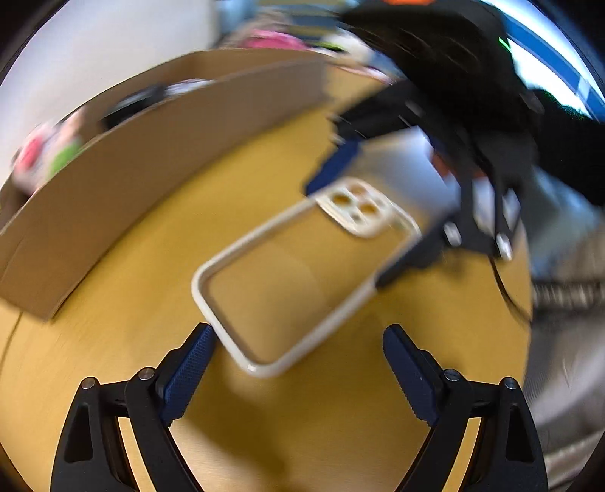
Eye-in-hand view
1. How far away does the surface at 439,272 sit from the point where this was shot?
0.141 m
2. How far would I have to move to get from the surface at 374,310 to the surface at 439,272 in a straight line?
0.060 m
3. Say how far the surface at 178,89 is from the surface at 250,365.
0.459 m
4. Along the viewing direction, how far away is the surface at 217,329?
0.112 m
